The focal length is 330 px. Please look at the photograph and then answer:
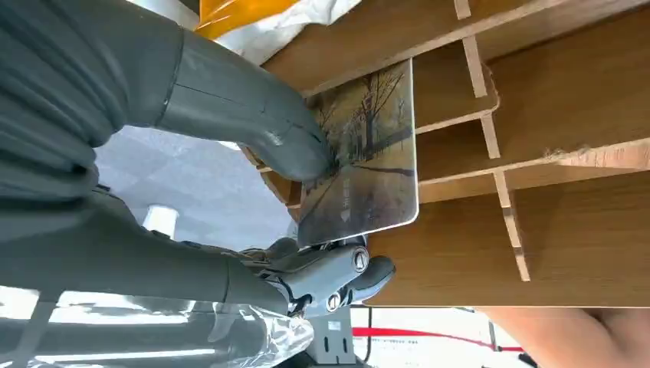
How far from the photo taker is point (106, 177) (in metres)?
2.372

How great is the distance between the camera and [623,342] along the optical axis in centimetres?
50.8

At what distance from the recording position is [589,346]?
500 mm

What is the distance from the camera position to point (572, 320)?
518mm

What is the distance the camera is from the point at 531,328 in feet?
1.709
